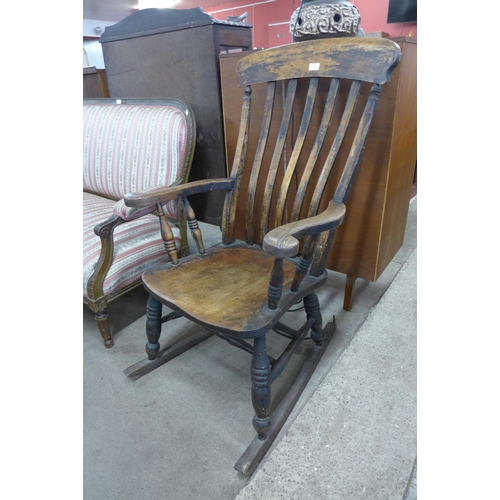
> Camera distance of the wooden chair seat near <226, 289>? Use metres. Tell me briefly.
1.46m from the camera.
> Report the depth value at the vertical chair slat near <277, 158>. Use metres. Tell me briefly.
1.60m from the camera.
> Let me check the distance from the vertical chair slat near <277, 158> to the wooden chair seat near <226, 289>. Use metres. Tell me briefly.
Looks like 0.45m.
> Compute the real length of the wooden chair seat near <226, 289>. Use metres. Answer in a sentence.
I'd put the wooden chair seat near <226, 289> at 0.50m.
